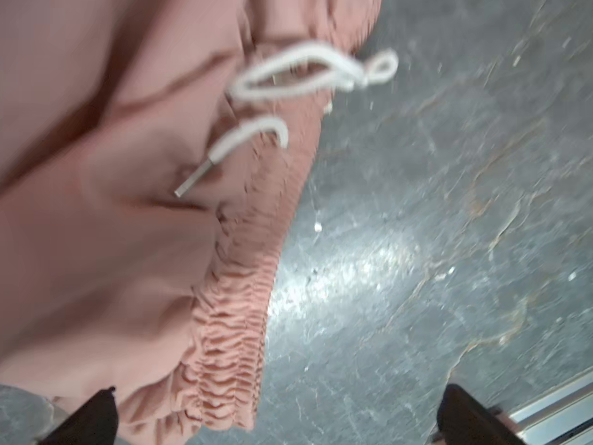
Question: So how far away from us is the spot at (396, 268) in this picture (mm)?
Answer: Its depth is about 208 millimetres.

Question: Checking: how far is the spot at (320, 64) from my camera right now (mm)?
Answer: Its depth is about 155 millimetres.

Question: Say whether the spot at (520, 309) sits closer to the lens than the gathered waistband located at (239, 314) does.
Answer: No.

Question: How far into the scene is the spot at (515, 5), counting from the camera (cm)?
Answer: I'd estimate 20.2 centimetres.

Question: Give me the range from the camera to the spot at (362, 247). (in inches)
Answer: About 7.8 inches.

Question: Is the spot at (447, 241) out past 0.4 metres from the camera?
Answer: No.

